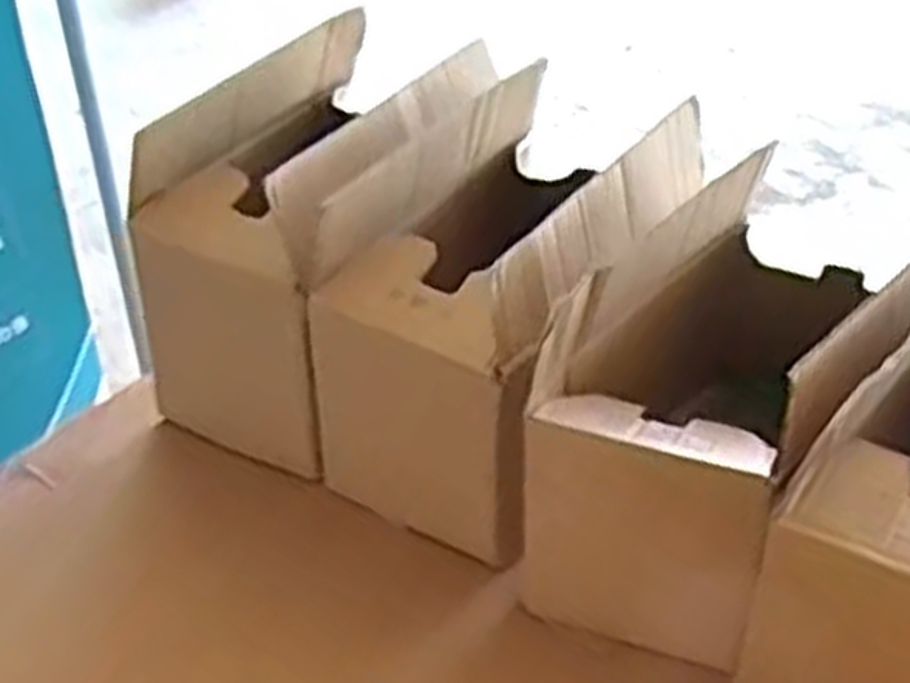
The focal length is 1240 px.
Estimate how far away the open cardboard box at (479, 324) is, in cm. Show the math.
Endpoints: (543, 65), (334, 493)
Physical size ≈ 29.6 cm
Size in pixels = √((543 − 334)² + (493 − 65)²) = 476 px
Depth = focal length × physical size / size in pixels = 1240 × 29.6 / 476 = 77.1 cm
